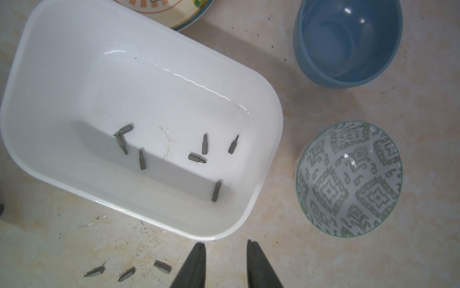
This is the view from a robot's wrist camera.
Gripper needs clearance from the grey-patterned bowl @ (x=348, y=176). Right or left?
left
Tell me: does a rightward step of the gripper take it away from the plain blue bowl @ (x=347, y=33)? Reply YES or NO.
NO.
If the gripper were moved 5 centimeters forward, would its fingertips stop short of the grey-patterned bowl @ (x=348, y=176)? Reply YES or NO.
YES.
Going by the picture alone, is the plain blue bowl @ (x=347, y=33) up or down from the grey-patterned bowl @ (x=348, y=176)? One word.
up
